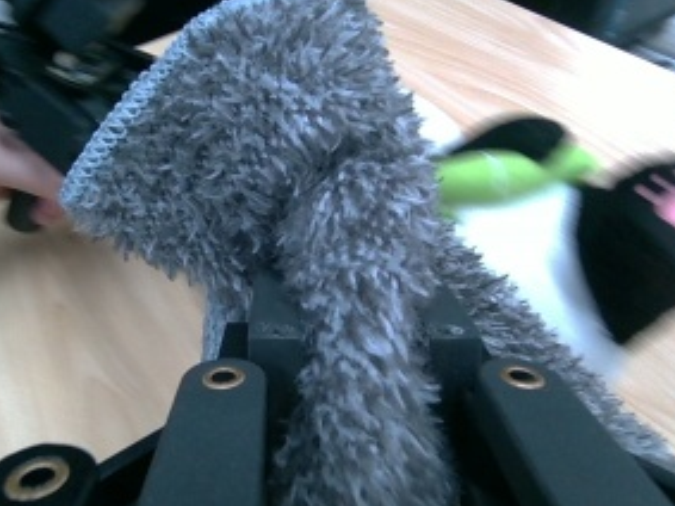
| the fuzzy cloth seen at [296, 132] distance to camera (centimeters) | 9.3 |
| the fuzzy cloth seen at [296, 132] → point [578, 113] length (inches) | 14.1 |
